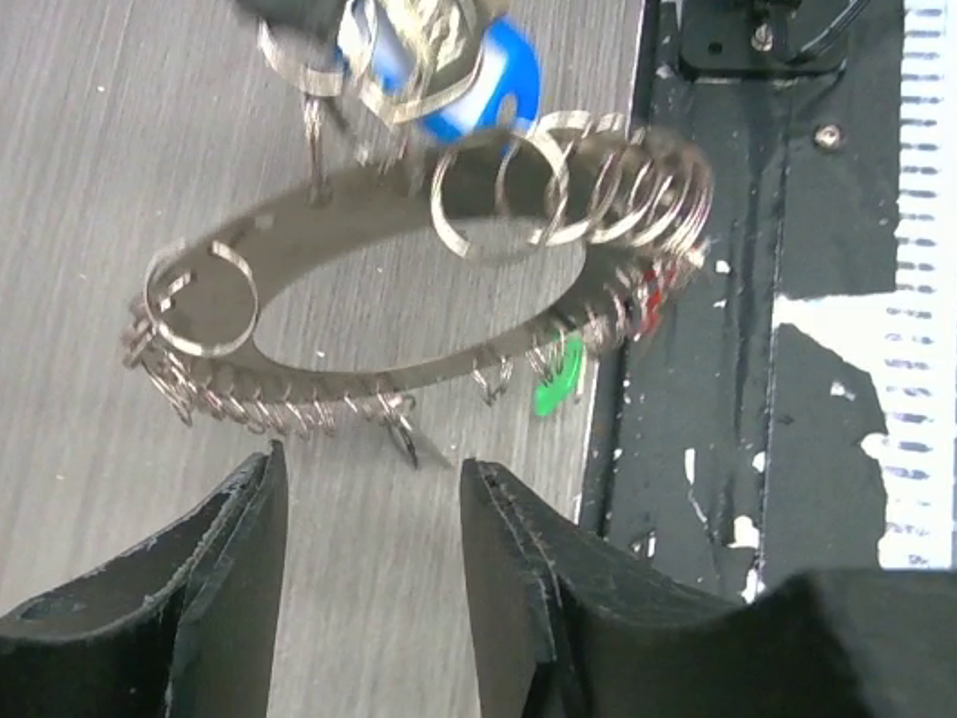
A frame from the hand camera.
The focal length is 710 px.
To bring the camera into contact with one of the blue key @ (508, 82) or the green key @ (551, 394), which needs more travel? the green key
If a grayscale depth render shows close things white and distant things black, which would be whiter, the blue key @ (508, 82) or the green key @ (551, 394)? the blue key
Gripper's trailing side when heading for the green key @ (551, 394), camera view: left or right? left
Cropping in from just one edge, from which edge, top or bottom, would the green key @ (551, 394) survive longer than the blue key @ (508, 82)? top
